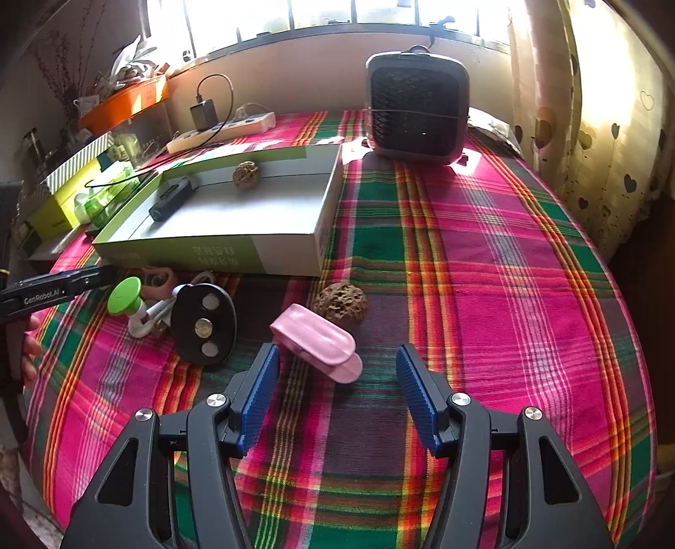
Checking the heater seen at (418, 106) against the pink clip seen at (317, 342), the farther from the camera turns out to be the heater.
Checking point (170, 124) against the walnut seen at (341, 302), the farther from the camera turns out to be point (170, 124).
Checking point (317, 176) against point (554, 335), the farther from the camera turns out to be point (317, 176).
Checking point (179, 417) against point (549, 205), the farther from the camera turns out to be point (549, 205).
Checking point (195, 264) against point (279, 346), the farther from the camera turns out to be point (195, 264).
